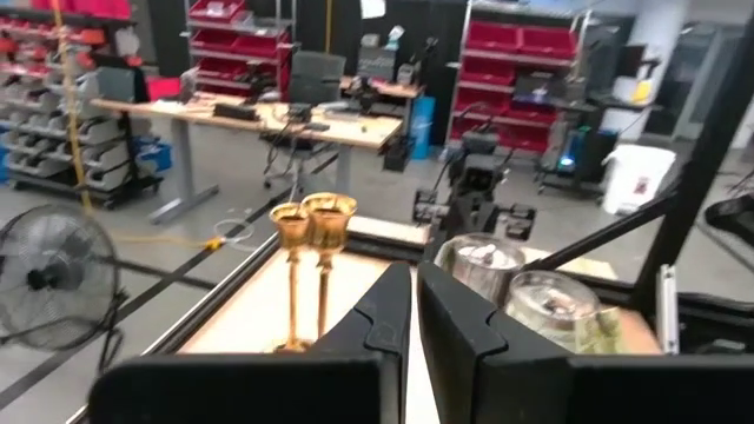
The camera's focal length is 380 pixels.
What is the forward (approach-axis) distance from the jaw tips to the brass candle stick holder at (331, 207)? 11.8 cm
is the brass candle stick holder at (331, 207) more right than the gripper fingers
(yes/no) No
